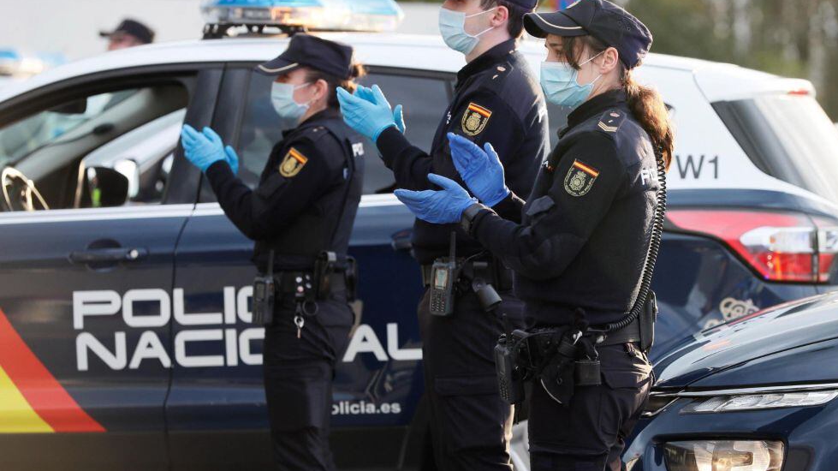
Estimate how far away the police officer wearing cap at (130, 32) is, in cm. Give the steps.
Endpoints: (101, 37), (152, 28)
Real size ~ 29.5 cm
Apparent size = sqrt((152 - 101)**2 + (37 - 28)**2) = 52 px
Focal length ~ 2640 px
Distance from the camera = focal length * real size / apparent size = 2640 * 29.5 / 52 = 1497.7 cm
